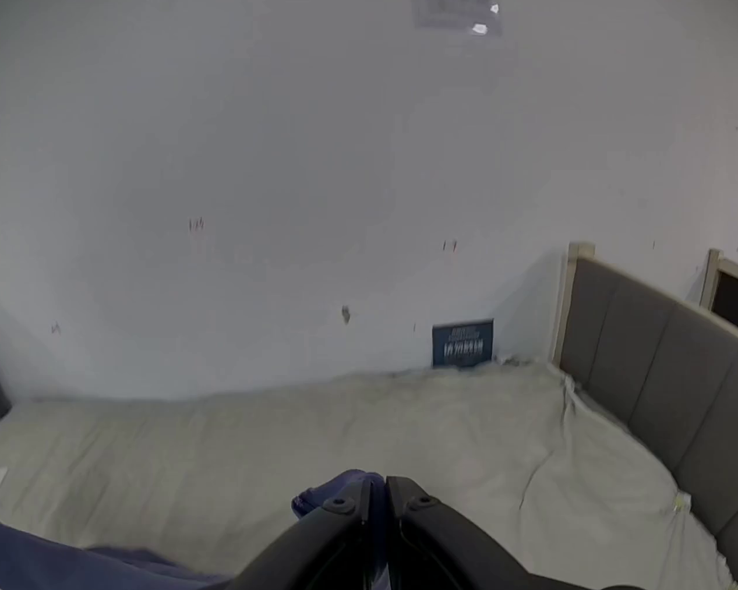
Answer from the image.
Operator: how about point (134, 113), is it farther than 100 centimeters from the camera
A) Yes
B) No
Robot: B)
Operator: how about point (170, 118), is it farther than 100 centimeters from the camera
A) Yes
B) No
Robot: B)
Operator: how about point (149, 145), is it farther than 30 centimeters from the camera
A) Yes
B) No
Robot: A)
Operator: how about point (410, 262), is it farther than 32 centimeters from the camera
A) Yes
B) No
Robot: A)
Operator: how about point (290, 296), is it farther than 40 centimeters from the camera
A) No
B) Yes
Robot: B)
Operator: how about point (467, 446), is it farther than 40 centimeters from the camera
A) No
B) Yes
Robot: B)
